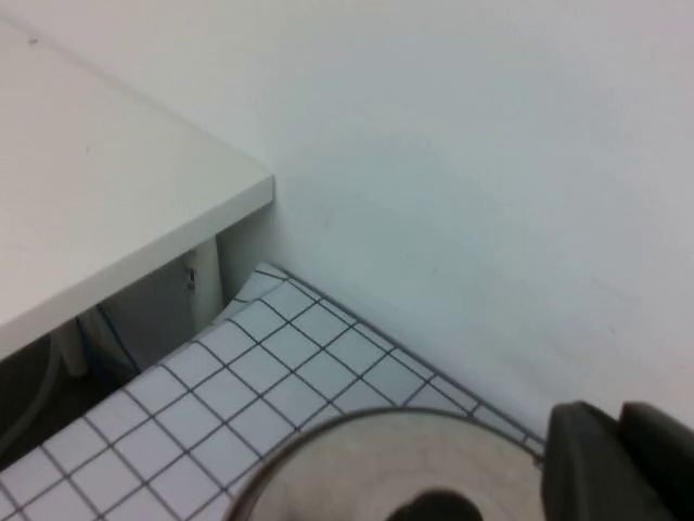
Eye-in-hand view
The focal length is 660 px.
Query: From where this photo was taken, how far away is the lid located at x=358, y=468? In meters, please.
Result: That's 0.444 m.
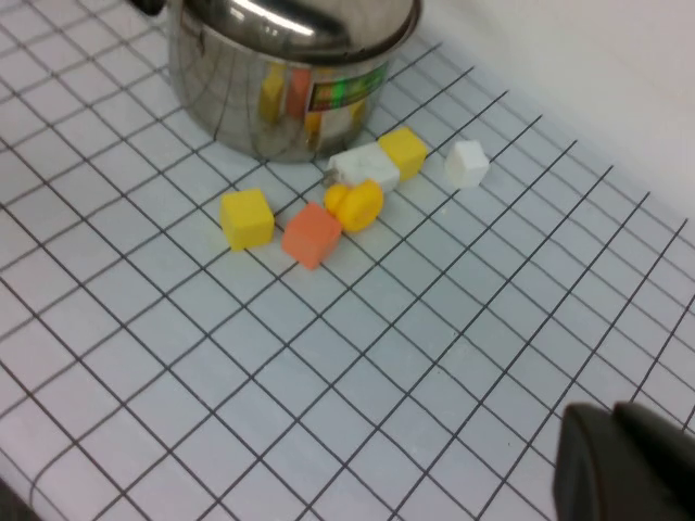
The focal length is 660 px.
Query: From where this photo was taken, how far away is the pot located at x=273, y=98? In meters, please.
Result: That's 0.551 m.
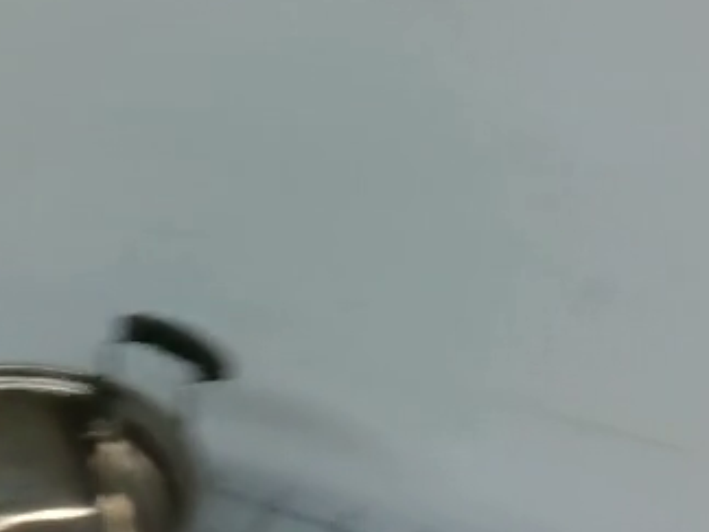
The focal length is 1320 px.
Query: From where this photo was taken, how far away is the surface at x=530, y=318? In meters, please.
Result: That's 0.771 m.
